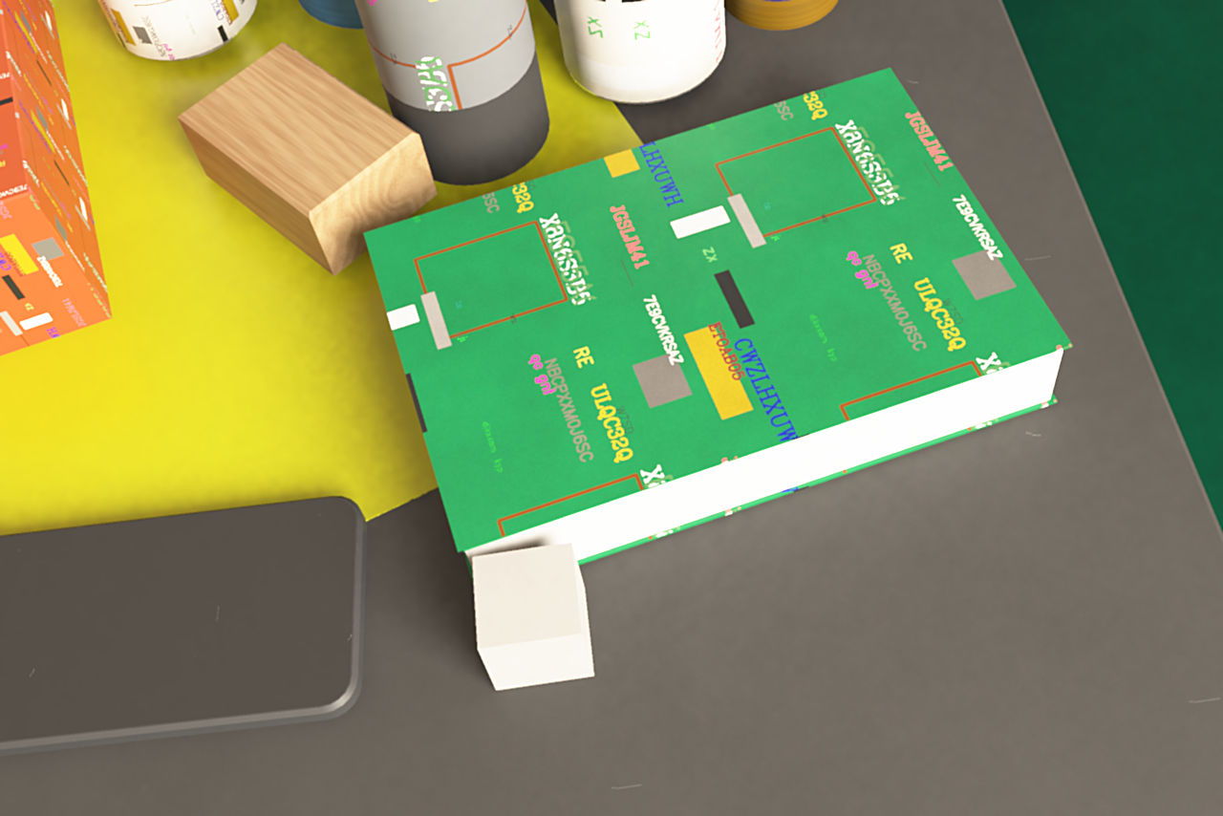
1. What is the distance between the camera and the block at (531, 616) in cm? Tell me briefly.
I'd estimate 40.7cm.
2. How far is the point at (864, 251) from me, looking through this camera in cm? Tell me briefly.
The depth is 46.7cm.
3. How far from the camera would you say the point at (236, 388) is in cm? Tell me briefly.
50.4cm, roughly.
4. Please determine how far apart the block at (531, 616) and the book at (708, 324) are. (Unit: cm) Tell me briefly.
Approximately 11.4cm.
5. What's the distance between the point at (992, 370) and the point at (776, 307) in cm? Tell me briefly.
Close to 7.1cm.
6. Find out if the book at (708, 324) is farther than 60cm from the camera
Nope.
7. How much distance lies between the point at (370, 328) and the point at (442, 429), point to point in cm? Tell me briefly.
Looks like 8.4cm.
